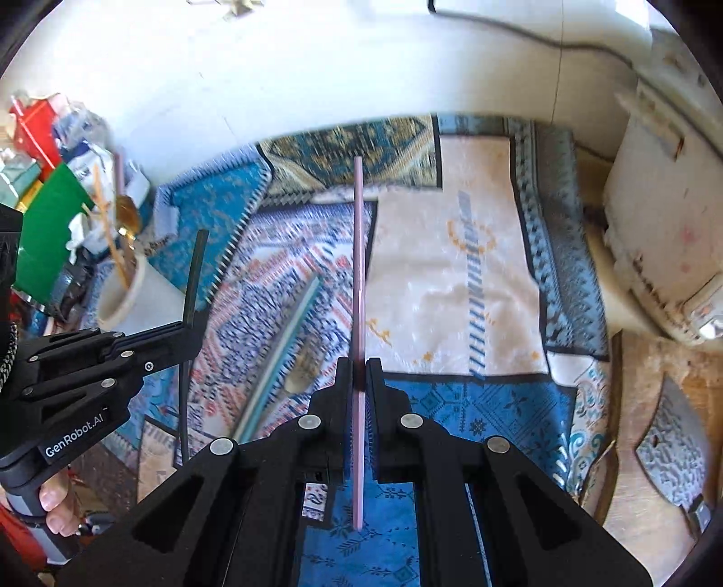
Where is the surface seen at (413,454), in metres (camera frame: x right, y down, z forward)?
(0.017, 0.045, 0.069)

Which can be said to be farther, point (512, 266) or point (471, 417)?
point (512, 266)

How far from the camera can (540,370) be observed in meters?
0.18

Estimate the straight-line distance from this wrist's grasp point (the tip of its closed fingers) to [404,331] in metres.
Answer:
0.11

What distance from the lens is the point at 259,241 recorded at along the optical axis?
12.69 inches

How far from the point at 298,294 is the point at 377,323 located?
87 mm

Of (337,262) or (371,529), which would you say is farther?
(337,262)

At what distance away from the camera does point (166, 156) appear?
377 millimetres

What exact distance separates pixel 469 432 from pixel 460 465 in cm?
14.8

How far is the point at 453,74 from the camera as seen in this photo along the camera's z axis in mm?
219

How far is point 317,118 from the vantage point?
30.7 cm

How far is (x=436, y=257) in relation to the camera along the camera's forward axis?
258 mm

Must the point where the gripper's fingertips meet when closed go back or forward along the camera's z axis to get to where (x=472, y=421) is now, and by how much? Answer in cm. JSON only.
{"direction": "forward", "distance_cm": 5.5}

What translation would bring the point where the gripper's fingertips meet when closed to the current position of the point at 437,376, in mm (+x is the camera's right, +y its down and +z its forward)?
(65, 25, 78)

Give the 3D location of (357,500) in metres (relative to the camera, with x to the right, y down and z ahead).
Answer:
(0.002, 0.102, 0.114)

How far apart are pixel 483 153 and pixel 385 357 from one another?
266 millimetres

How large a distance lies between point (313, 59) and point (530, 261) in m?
0.33

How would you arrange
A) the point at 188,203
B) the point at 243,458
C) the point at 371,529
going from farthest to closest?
the point at 188,203
the point at 371,529
the point at 243,458

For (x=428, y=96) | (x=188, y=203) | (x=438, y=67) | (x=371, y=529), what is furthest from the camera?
(x=188, y=203)

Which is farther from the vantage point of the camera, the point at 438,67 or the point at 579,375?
the point at 438,67

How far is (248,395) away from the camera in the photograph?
0.764 feet

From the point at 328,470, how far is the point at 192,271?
0.13 m

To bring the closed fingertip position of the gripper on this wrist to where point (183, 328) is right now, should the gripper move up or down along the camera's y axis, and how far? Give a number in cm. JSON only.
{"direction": "up", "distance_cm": 1.9}

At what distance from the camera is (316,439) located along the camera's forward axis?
73 millimetres

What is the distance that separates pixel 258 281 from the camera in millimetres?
292

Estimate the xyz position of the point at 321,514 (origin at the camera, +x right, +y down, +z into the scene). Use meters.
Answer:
(-0.026, 0.171, 0.171)

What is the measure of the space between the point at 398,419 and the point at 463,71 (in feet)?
1.10
